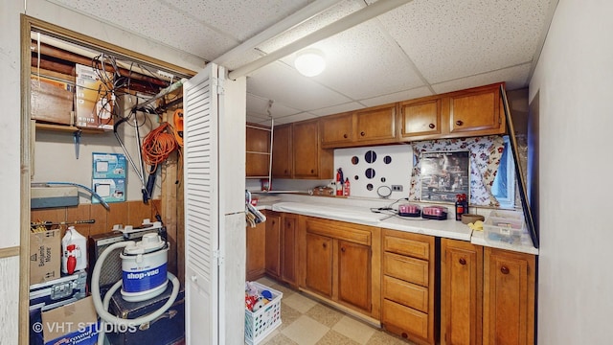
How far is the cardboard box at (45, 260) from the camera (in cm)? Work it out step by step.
Endpoints: (45, 230), (45, 281)
Real size ≈ 34.6 cm
Apparent size = 281 − 230 = 51 px
Focal length ≈ 220 px
Depth = focal length × real size ÷ apparent size = 220 × 34.6 ÷ 51 = 149.3 cm
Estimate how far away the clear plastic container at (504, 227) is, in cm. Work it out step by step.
Endpoints: (483, 230), (528, 231)
Real size ≈ 30.9 cm
Apparent size = √((528 − 483)² + (231 − 230)²) = 45 px
Depth = focal length × real size ÷ apparent size = 220 × 30.9 ÷ 45 = 151.1 cm
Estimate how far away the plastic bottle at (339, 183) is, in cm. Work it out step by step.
Endpoints: (339, 168), (339, 196)
Real size ≈ 37.0 cm
Apparent size = 196 − 168 = 28 px
Depth = focal length × real size ÷ apparent size = 220 × 37.0 ÷ 28 = 290.7 cm
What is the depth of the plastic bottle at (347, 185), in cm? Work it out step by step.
Endpoints: (347, 177), (347, 196)
Real size ≈ 24.4 cm
Apparent size = 196 − 177 = 19 px
Depth = focal length × real size ÷ apparent size = 220 × 24.4 ÷ 19 = 282.5 cm
